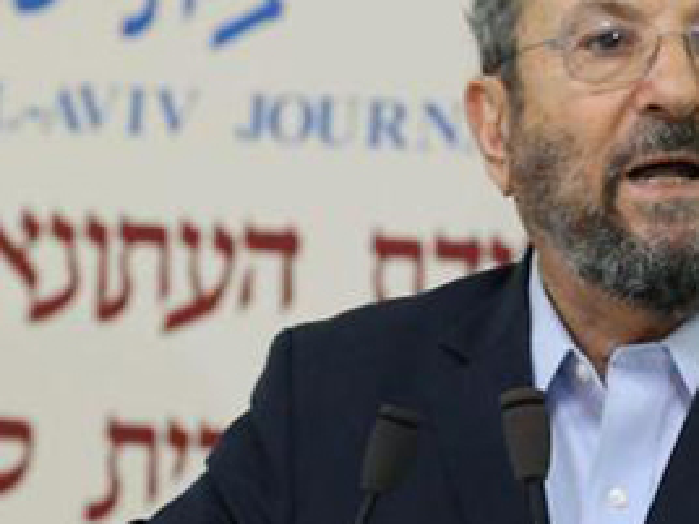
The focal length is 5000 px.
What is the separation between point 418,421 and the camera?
453 centimetres

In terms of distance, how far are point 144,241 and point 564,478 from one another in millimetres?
2923

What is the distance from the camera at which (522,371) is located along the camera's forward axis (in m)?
5.18

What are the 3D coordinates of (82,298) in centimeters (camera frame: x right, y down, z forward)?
(-43, 6, 800)

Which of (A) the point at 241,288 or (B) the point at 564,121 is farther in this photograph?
(A) the point at 241,288

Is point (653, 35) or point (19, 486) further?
point (19, 486)

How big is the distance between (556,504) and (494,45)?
2.14ft

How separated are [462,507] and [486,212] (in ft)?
9.30

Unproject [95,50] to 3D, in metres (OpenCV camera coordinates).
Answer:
(-0.40, -0.34, 7.96)

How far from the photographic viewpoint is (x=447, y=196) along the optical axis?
307 inches

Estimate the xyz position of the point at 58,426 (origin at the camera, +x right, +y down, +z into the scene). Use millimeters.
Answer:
(-464, 262, 7975)

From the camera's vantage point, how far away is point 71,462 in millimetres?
7972

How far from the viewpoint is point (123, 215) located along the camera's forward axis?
313 inches

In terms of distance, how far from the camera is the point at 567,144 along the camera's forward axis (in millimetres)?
5185

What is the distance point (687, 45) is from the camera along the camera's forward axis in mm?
5086

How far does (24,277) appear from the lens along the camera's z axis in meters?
7.99

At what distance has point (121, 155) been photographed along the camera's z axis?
794cm

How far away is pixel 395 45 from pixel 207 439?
0.70 meters

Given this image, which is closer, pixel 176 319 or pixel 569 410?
pixel 569 410

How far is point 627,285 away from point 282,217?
112 inches

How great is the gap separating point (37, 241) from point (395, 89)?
64cm
